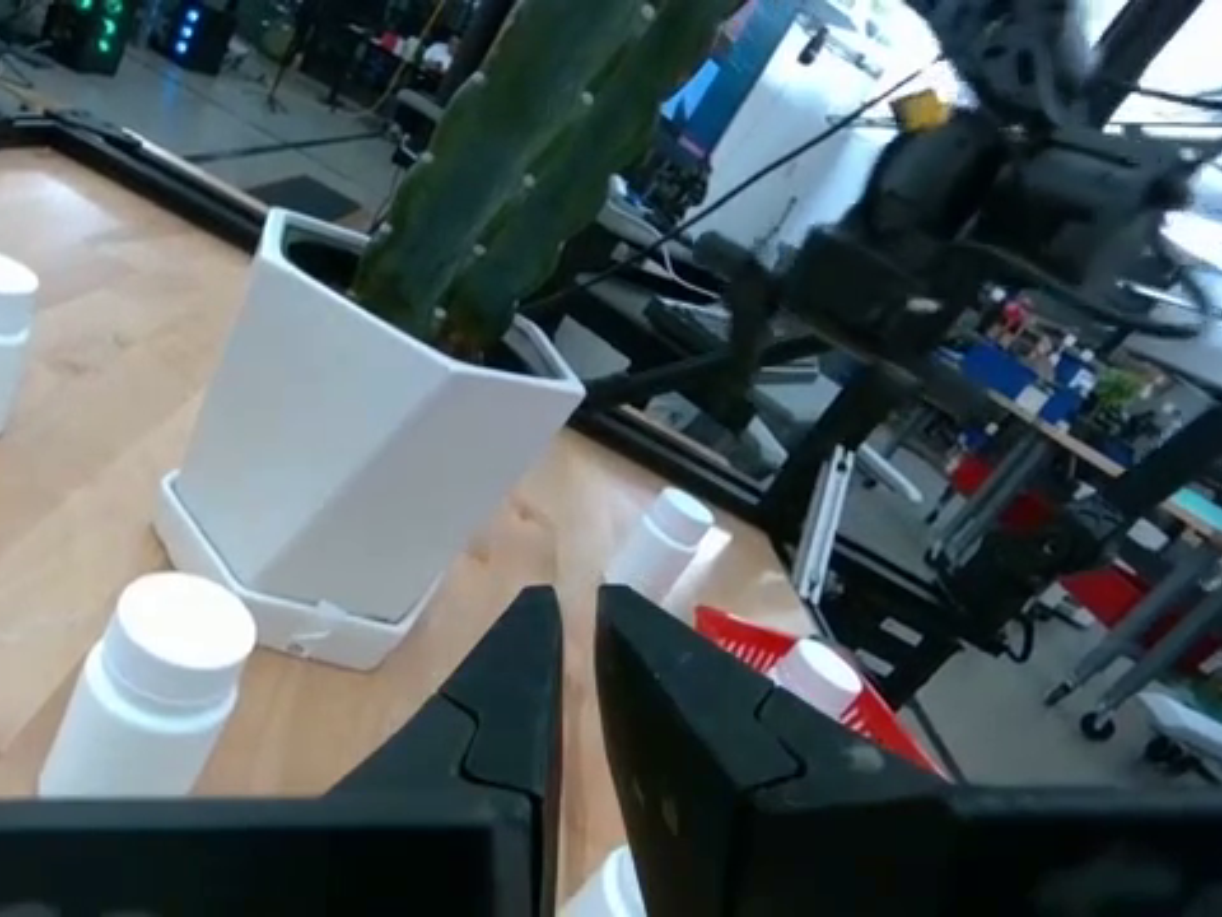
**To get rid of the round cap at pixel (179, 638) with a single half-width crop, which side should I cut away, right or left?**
left

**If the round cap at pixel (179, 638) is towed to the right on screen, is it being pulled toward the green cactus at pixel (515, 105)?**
yes

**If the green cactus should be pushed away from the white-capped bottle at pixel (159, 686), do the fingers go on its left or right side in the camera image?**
left

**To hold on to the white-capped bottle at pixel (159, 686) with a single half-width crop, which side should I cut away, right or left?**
right

